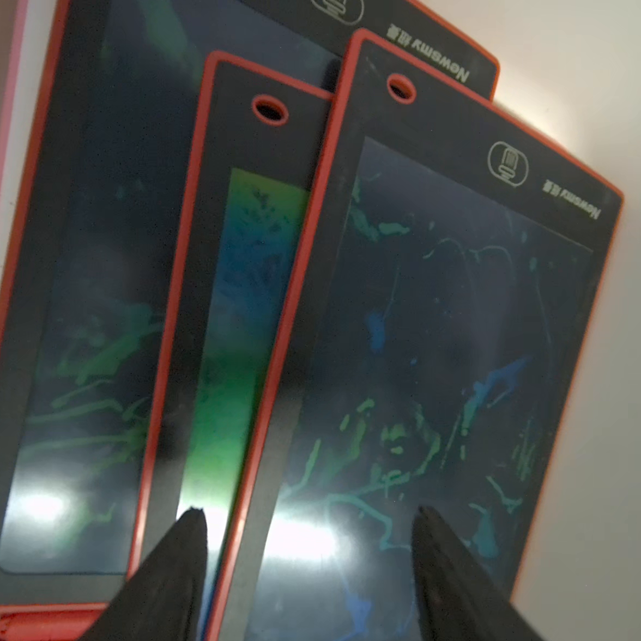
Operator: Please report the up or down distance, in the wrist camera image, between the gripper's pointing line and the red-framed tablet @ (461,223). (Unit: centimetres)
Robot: up: 5.8cm
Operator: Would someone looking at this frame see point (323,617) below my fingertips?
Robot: yes
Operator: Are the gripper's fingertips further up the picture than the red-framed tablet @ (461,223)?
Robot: no
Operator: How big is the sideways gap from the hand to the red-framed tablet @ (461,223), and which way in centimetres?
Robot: right: 5.9cm
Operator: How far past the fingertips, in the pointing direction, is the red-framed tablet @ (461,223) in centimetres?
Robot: about 7.3cm
